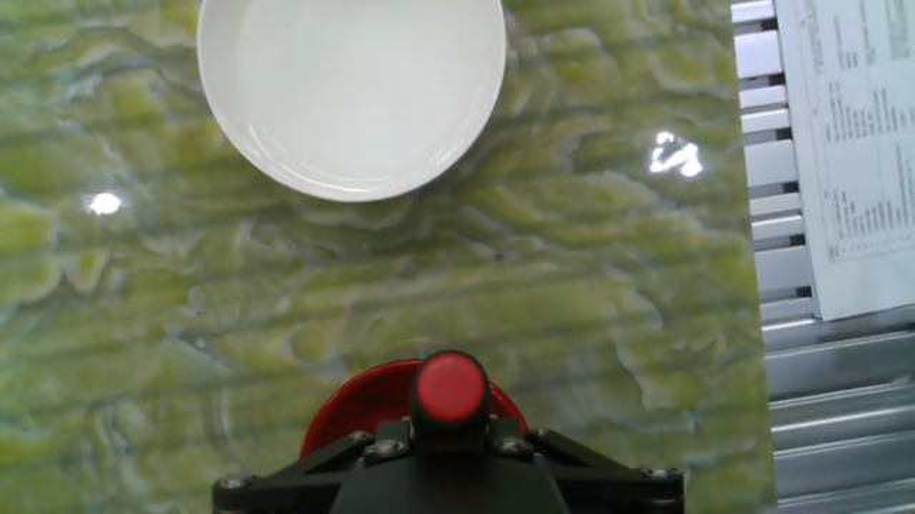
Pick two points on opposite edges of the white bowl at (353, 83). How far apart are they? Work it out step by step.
True size: about 17.1 cm
Edges: (209, 100), (495, 100)
Size in pixels = 495 - 209 = 286 px
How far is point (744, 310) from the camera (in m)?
0.488
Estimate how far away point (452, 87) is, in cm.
43.3
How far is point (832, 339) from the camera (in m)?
0.492
